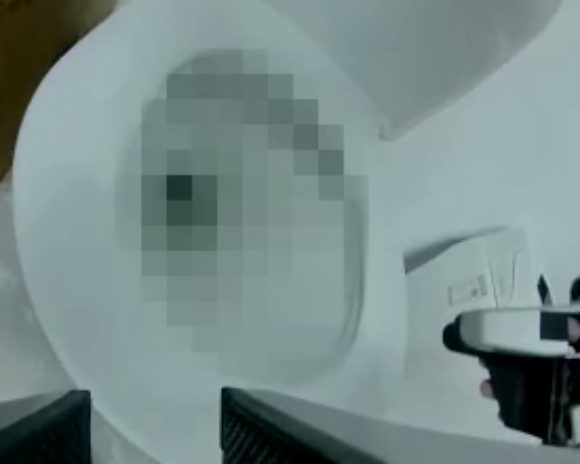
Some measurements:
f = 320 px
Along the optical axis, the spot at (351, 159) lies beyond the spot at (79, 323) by 0.264m.
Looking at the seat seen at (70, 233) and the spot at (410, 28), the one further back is the spot at (410, 28).
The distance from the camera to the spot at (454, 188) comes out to 0.902m.
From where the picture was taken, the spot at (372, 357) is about 0.286m away.
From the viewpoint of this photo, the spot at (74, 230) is 0.128m away.
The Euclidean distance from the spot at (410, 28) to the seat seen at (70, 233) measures 0.418m.
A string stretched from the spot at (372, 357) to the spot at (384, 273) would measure 0.090m.
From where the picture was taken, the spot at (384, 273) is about 0.342m away.
